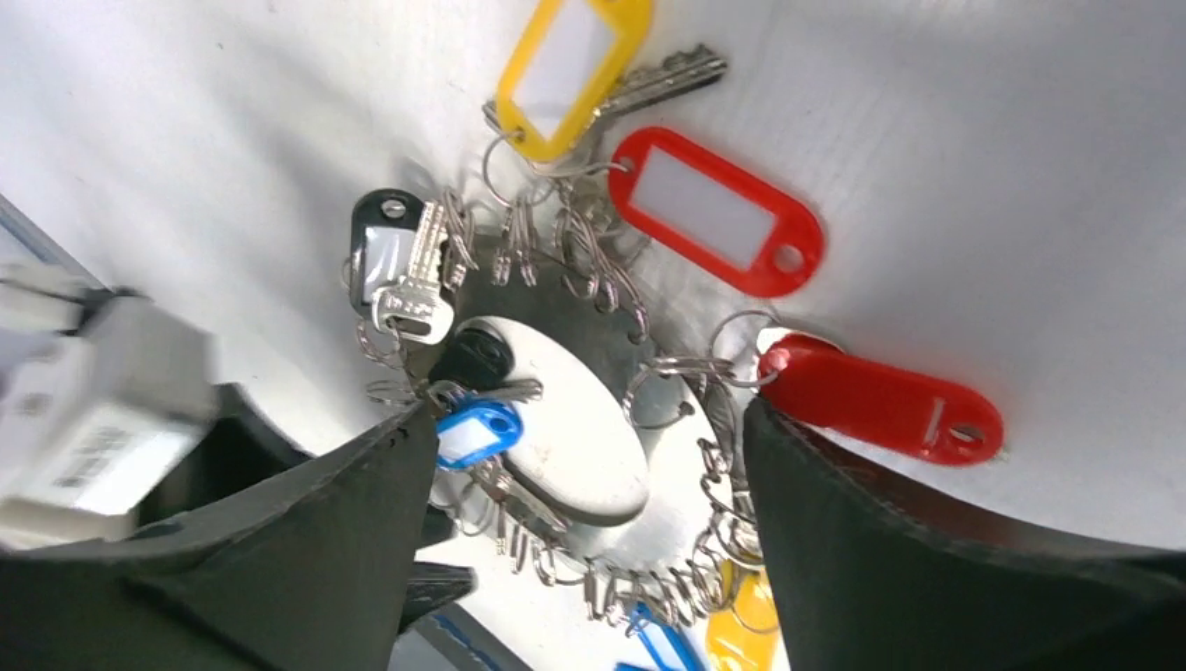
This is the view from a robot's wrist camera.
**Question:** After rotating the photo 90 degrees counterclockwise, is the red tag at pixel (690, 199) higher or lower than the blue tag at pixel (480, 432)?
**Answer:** higher

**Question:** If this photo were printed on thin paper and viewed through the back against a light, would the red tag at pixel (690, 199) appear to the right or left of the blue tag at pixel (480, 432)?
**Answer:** left

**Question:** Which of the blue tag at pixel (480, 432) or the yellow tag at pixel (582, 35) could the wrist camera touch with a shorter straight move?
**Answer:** the yellow tag

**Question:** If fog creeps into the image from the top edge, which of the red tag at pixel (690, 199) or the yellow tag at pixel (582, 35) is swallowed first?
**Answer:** the yellow tag

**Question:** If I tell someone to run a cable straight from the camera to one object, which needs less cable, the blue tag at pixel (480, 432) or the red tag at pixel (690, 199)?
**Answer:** the red tag

